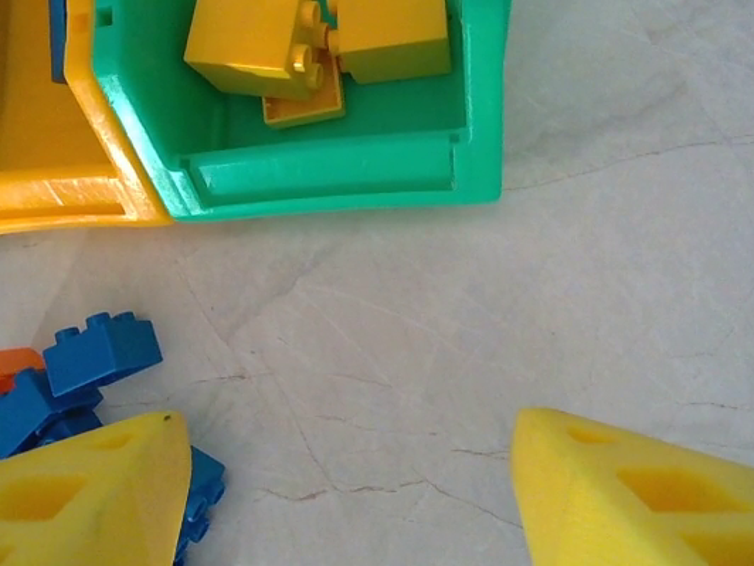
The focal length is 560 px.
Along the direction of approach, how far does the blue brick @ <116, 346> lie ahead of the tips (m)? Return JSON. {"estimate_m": 0.105}
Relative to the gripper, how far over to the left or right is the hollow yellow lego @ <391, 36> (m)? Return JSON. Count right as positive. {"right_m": 0.016}
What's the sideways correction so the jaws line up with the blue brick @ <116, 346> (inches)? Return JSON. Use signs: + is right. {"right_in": -3.5}
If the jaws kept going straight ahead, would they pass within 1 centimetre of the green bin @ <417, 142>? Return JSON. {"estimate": false}
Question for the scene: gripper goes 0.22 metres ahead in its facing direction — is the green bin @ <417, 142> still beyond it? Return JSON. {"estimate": false}
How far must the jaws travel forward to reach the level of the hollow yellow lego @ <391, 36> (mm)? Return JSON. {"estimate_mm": 135}
